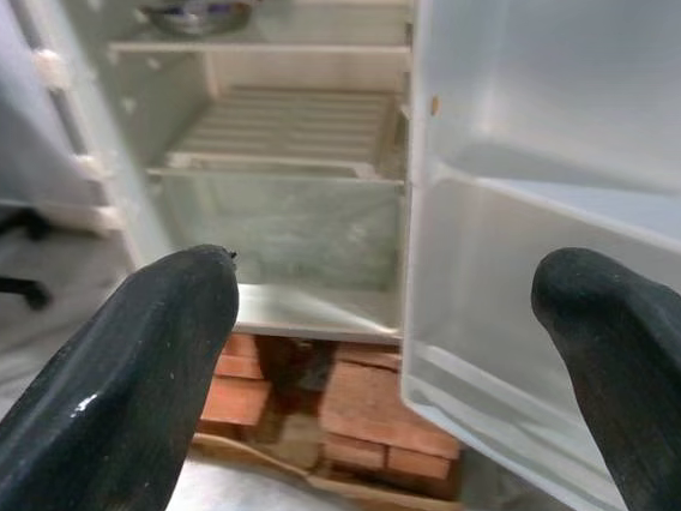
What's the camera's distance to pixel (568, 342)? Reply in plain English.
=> 9.0 cm or so.
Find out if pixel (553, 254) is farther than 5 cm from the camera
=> yes
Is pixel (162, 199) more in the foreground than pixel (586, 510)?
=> no
